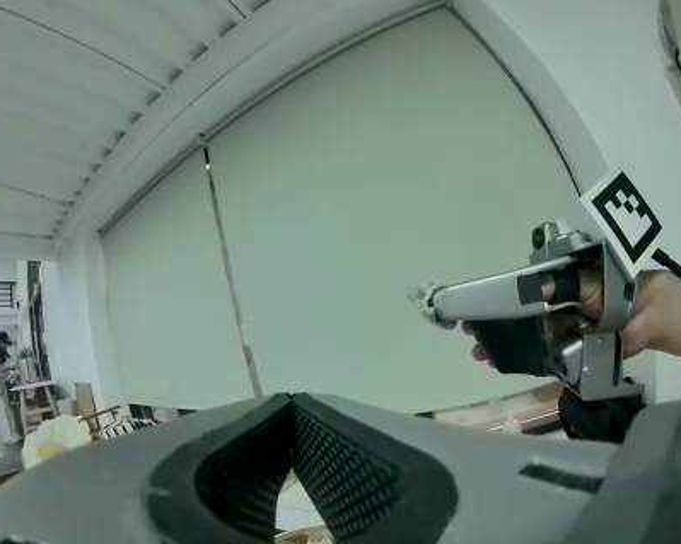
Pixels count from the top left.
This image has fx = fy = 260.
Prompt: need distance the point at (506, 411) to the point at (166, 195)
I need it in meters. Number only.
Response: 2.65

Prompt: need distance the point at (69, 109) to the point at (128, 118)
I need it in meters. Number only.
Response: 0.45

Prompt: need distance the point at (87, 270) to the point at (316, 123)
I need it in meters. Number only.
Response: 2.58

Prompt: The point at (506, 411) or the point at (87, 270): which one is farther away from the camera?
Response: point at (87, 270)

